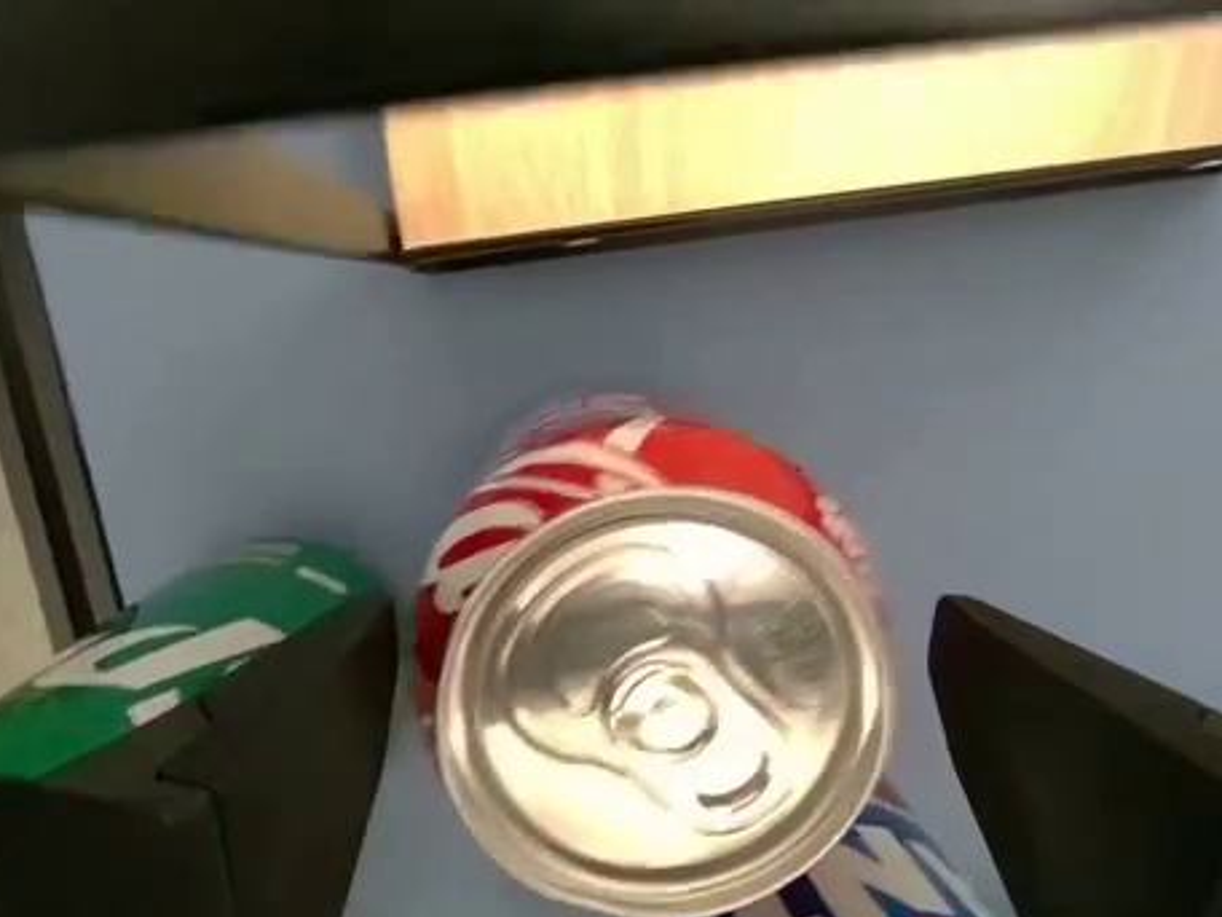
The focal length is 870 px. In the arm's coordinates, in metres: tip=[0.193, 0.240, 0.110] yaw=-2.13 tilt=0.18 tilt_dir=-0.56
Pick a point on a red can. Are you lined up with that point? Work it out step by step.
Red can: at (647, 682)
Going straight down, the gripper lands at: (677, 635)
Gap right in the image: about -0.004 m
Gap up in the image: about 0.000 m
Image right, in the arm's axes = (cos(yaw), sin(yaw)) = (cos(-2.13), sin(-2.13)) = (-0.531, -0.848)
Image up, in the arm's axes = (-sin(yaw), cos(yaw)) = (0.848, -0.531)
Move = gap right * image right + gap up * image up = -0.004 * (-0.531, -0.848) + 0.000 * (0.848, -0.531) = (0.002, 0.003) m
Goal = tip + move = (0.193, 0.240) + (0.002, 0.003) = (0.195, 0.243) m
Length of the move = sqrt(0.002^2 + 0.003^2) = 0.004 m
Lined up (within 0.02 m)? 0.004 < 0.02, so yes
